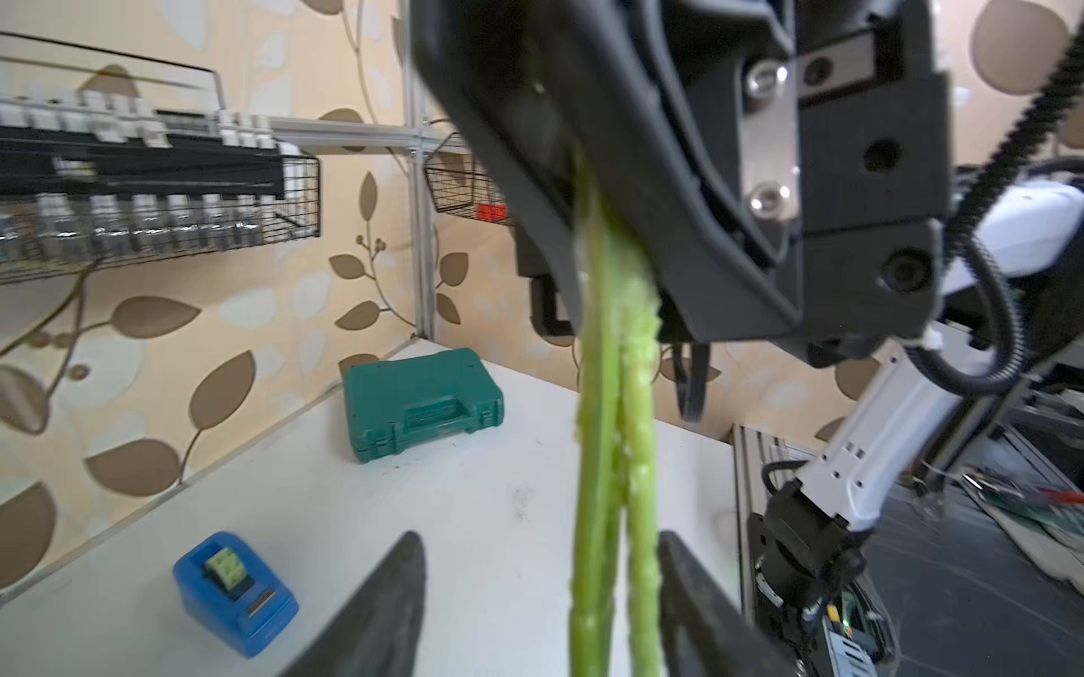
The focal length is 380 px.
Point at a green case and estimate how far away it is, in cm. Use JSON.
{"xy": [422, 401], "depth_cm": 61.5}
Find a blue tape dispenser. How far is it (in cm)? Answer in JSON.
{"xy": [235, 590], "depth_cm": 37.1}
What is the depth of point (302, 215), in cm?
43.0
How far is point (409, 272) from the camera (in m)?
0.856
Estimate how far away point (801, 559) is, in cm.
41.1
